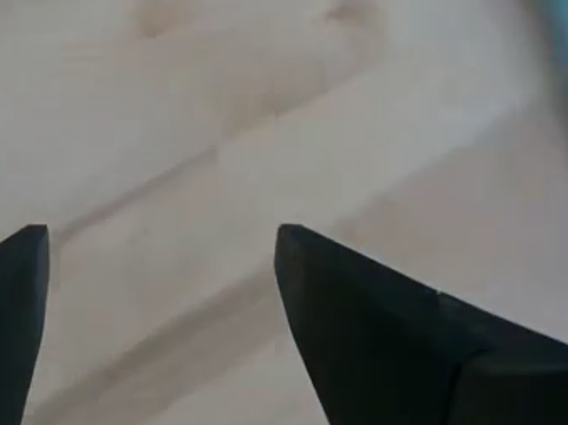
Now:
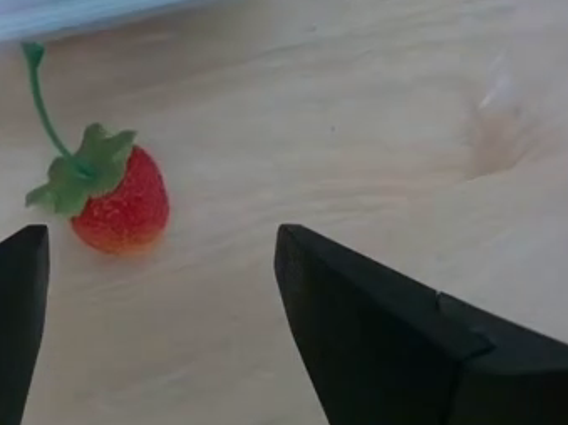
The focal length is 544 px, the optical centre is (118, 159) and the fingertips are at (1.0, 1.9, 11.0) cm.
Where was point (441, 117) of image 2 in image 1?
[116, 1]
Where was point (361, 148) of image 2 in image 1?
[61, 28]
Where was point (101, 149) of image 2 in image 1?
out of view
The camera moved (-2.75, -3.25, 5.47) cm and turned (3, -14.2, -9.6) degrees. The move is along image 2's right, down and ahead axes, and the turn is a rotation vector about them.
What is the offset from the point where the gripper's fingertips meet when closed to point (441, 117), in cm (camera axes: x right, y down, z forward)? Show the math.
Match in image 1: (116, 1)
Lens distortion: small
Corrected for the turn = (116, 1) rotated by (-3, 14.2, 9.6) degrees = (277, 40)
Shift in x = 277 − 441 = -164 px
Pixels from centre = 277 − 118 = 159 px
Depth = (focal length × move right − pixels from centre × move ahead) / shift = (544 × (-2.75) − 159 × 5.47) / (-164) = (-1496 − 869.73) / (-164) = -2365.73 / (-164) = 14.4 cm
Right of the camera = (x − centre x) × depth / focal length = (441 − 118) × 14.4 / 544 = 8.5 cm
Down from the camera = (y − centre y) × depth / focal length = (117 − 159) × 14.4 / 544 = -1.1 cm
Offset = (right, down, depth) − fingertips = (8.5, -1.1, 14.4) − (1.0, 1.9, 11.0) = (7.5, -3.0, 3.4) cm
Is that point where the fingertips would close? no
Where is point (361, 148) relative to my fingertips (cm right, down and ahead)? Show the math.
Match in image 1: (61, 28)
Lens distortion: small
Corrected for the turn = (61, 28) rotated by (-3, 14.2, 9.6) degrees = (216, 60)
Shift in x = 216 − 361 = -145 px
Pixels from centre = 216 − 118 = 98 px
Depth = (focal length × move right − pixels from centre × move ahead) / shift = (544 × (-2.75) − 98 × 5.47) / (-145) = (-1496 − 536.06) / (-145) = -2032.06 / (-145) = 14.0 cm
Right of the camera = (x − centre x) × depth / focal length = (361 − 118) × 14.0 / 544 = 6.3 cm
Down from the camera = (y − centre y) × depth / focal length = (148 − 159) × 14.0 / 544 = -0.3 cm
Offset = (right, down, depth) − fingertips = (6.3, -0.3, 14.0) − (1.0, 1.9, 11.0) = (5.3, -2.2, 3.0) cm
Is that point where the fingertips would close? no
